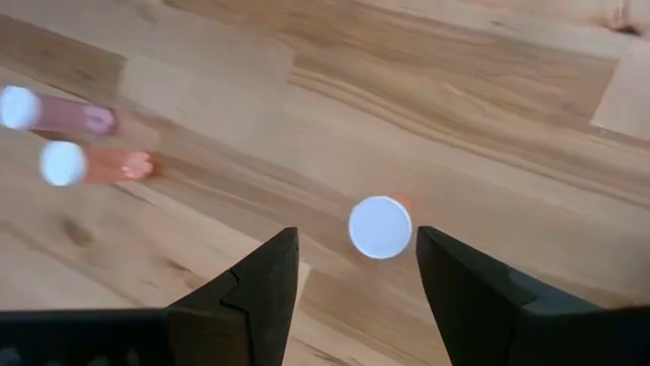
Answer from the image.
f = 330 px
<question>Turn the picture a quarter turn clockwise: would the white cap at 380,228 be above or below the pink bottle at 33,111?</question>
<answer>below</answer>
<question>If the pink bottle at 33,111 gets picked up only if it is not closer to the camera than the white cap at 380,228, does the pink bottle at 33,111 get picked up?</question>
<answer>yes</answer>
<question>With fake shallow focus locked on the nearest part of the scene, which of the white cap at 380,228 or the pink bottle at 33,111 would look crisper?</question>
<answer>the white cap</answer>
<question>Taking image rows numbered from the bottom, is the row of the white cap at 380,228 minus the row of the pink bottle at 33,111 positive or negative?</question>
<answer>negative</answer>
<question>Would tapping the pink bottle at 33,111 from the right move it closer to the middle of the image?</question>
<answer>no</answer>
